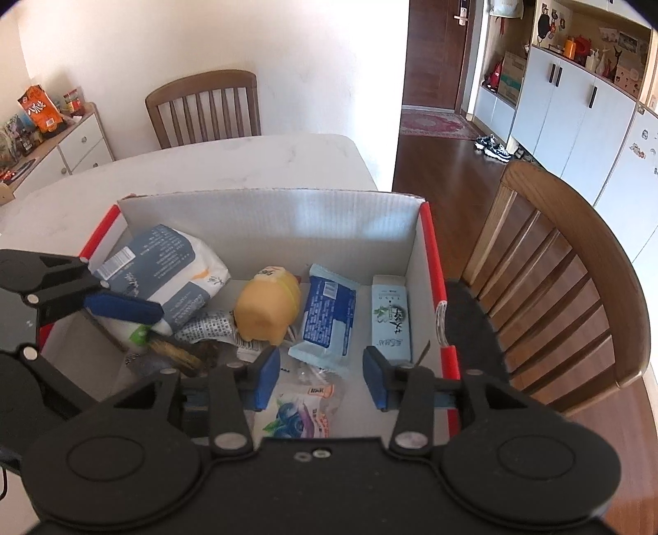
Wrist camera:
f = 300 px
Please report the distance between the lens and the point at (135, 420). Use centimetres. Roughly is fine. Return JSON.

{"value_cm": 5}

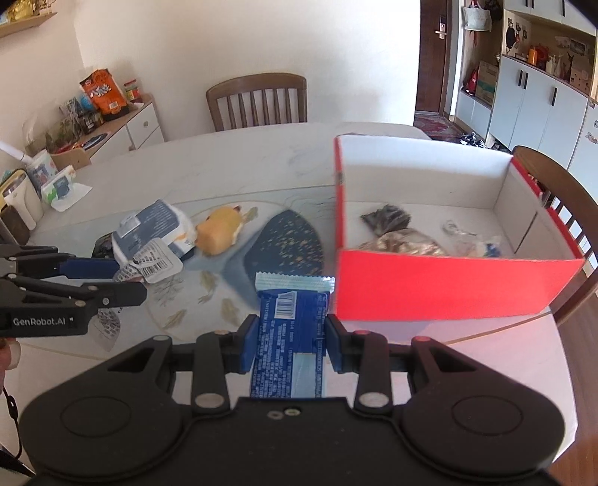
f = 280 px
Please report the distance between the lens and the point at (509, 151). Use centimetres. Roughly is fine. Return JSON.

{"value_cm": 177}

